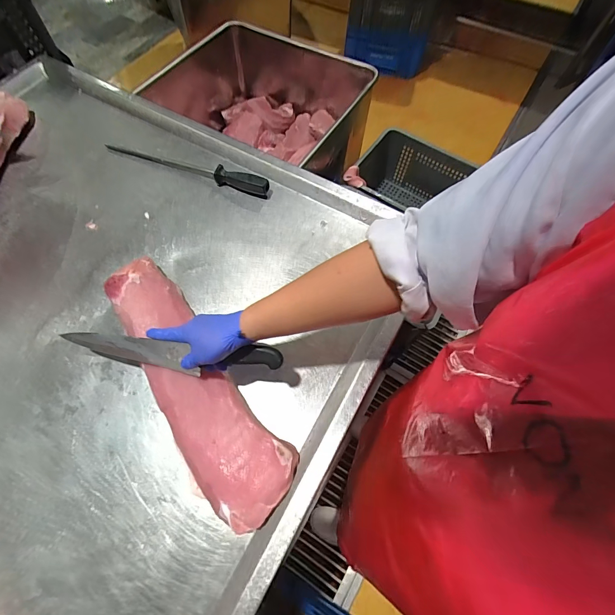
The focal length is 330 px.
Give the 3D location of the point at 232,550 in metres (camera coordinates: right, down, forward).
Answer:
(-0.106, 0.343, 0.471)

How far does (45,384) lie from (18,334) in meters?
0.12

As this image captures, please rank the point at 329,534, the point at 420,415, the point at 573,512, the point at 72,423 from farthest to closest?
the point at 329,534 > the point at 72,423 > the point at 420,415 > the point at 573,512

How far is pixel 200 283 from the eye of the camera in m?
0.65

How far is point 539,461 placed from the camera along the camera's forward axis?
0.736 ft

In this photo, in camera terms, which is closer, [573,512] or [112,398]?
[573,512]

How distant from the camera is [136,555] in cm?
47.7

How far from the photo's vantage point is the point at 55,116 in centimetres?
82.4

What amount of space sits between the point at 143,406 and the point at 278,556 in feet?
1.01

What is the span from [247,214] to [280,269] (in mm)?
152

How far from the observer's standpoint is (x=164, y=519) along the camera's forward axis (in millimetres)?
492

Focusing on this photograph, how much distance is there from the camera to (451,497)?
31.0 centimetres

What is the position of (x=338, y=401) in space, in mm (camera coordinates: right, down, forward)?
(51, 155, 548)

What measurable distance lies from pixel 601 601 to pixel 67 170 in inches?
40.21

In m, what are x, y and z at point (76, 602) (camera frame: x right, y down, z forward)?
(-0.316, 0.405, 0.458)

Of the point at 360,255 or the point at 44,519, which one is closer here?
the point at 360,255

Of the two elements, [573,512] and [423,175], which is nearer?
[573,512]

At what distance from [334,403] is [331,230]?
35.6cm

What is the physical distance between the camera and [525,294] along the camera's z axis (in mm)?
248

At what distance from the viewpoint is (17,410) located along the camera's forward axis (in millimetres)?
556

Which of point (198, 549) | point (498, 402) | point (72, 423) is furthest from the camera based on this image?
point (72, 423)

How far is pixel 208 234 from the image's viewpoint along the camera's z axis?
2.280 ft

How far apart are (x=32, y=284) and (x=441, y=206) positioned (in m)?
0.74
